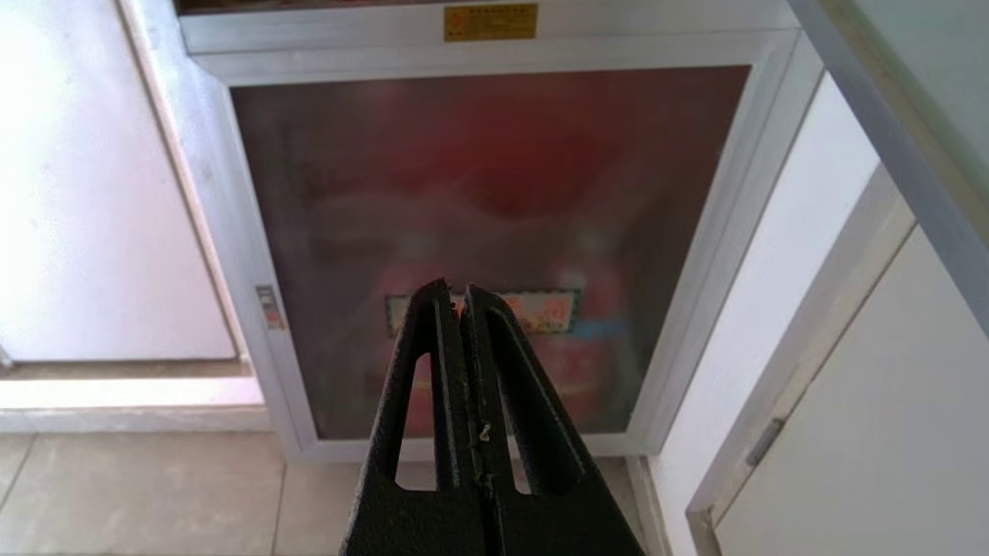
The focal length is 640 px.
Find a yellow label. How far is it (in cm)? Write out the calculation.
Location: (476, 23)
Opposite edges: (444, 24), (536, 20)
Span in the image = √((536 - 444)² + (24 - 20)²) = 92 px
Real span ≈ 9.2 cm
Distance from the camera = focal length × real span / span in the image = 640 × 9.2 / 92 = 64.0 cm
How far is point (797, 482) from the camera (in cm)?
78.5
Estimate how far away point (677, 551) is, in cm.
109.6
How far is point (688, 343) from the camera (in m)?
0.968
